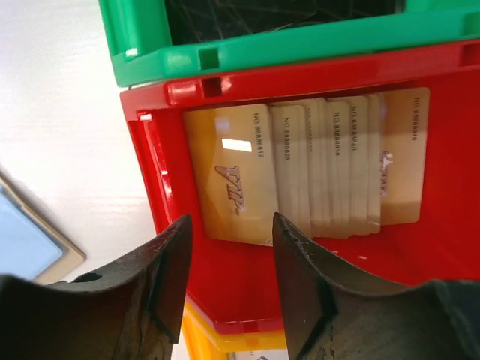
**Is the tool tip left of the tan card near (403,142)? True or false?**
True.

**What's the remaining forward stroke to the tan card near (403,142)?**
4.7 centimeters.

